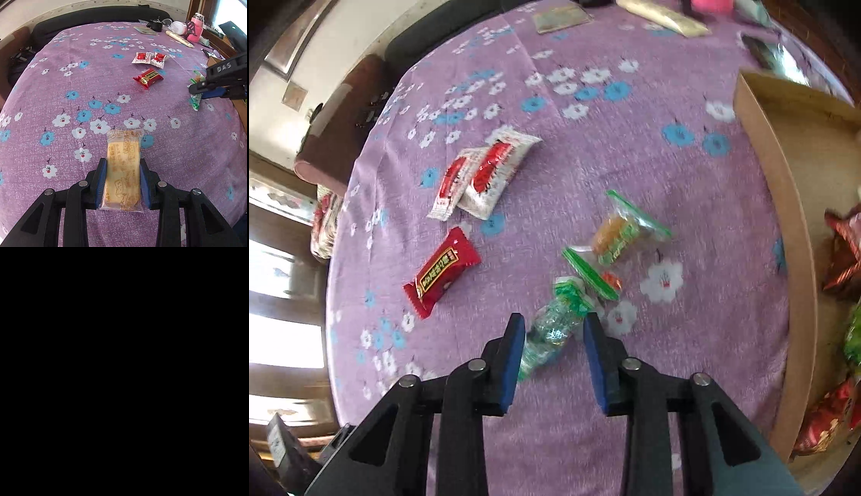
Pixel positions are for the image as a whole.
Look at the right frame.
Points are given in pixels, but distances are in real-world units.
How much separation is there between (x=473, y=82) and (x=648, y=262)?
0.977ft

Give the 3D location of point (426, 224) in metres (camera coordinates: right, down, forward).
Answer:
(-0.118, -0.031, 0.192)

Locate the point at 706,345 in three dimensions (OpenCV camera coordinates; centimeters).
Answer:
(8.4, 4.8, 10.3)

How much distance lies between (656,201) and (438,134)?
0.794ft

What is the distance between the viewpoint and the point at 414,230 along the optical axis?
19.7cm

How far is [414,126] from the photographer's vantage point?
252 millimetres

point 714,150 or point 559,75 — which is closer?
point 714,150

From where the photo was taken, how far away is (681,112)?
134mm

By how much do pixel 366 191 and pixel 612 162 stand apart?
1.133 feet

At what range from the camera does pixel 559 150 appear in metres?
0.16

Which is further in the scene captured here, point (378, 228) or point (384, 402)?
point (378, 228)

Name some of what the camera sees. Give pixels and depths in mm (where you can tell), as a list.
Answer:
- green candy packet [555,332]: 117 mm
- cardboard tray [784,214]
- red wrapped bar [442,273]: 153 mm

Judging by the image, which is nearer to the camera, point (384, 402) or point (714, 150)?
point (384, 402)

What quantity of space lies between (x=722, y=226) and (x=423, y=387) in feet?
0.55

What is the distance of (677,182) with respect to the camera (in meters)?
0.13

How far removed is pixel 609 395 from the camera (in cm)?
6.7

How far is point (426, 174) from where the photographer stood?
0.21m

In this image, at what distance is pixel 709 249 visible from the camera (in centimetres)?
11.4
